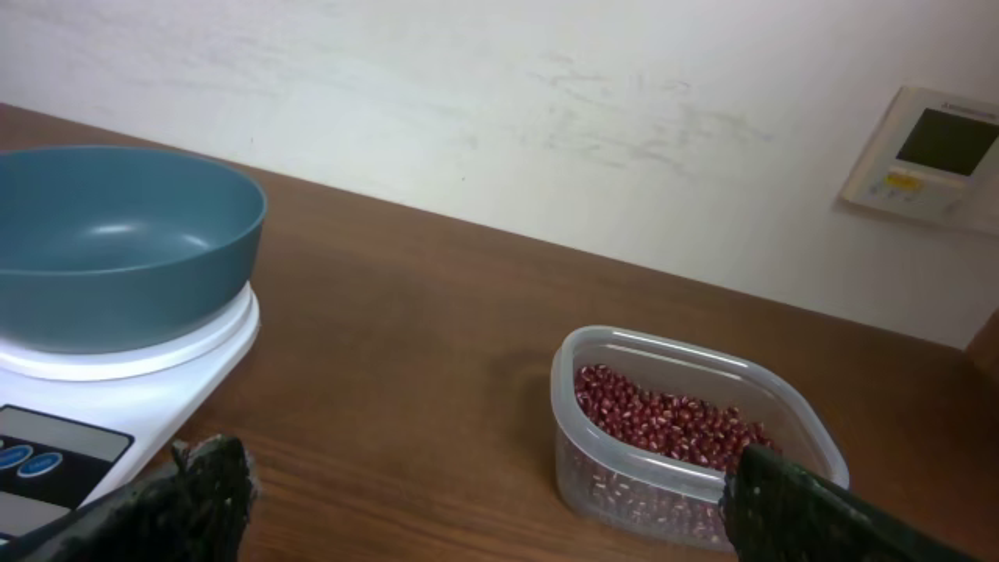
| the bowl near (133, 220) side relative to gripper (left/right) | Left |
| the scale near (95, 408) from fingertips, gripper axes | 21 cm left, then 10 cm down, then 14 cm forward |
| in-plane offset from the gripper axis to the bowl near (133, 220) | 26 cm left, then 4 cm down |
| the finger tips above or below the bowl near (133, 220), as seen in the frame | Below |
